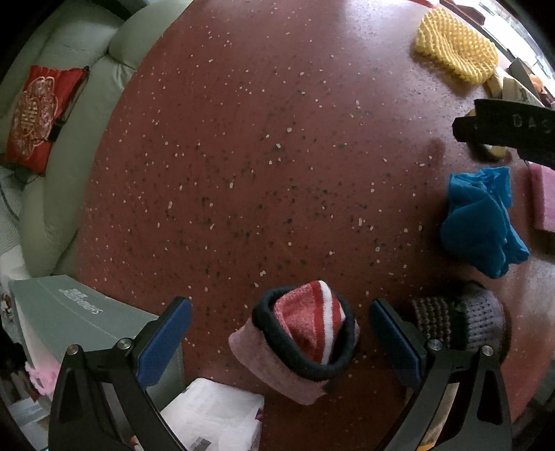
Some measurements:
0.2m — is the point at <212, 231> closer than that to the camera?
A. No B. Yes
B
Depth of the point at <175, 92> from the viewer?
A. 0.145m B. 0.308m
A
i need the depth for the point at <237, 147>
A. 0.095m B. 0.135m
B
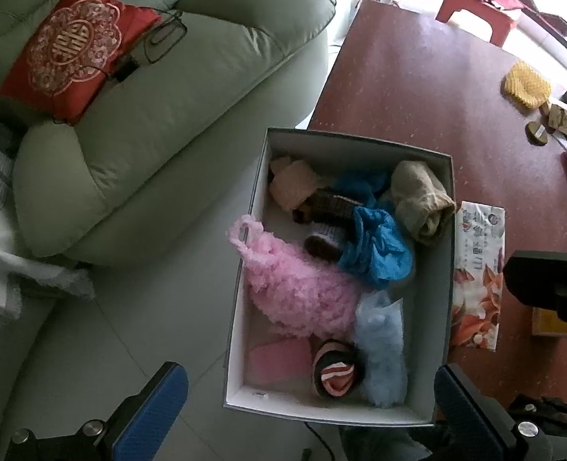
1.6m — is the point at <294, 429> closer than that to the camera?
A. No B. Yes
B
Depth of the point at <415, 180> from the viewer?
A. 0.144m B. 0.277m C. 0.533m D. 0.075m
B
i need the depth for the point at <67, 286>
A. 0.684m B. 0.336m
A
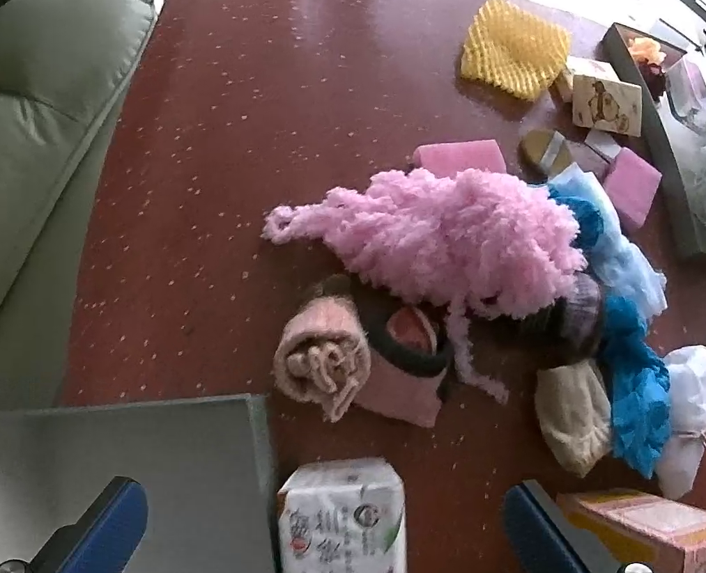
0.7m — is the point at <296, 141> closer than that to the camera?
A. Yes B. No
A
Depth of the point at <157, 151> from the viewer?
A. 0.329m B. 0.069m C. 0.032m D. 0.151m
A
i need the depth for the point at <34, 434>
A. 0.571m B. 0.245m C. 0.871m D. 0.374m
B
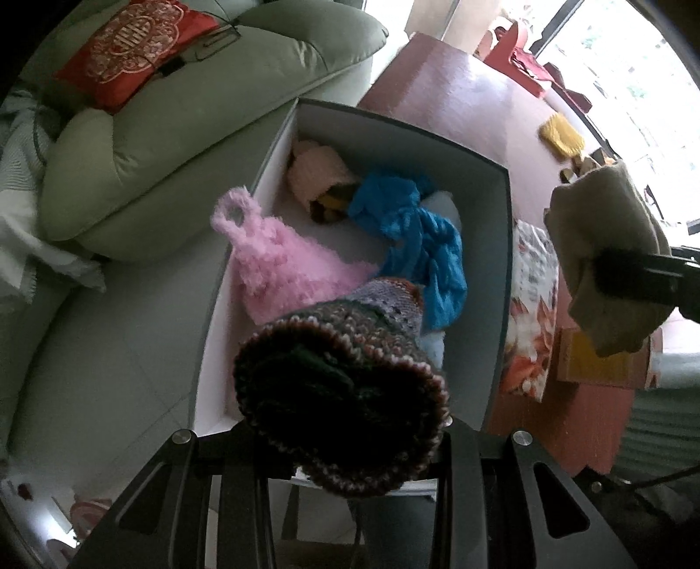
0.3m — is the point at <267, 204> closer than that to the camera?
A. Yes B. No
A
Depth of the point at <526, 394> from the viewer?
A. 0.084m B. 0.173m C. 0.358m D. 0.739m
B
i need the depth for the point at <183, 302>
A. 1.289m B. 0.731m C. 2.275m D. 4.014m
B
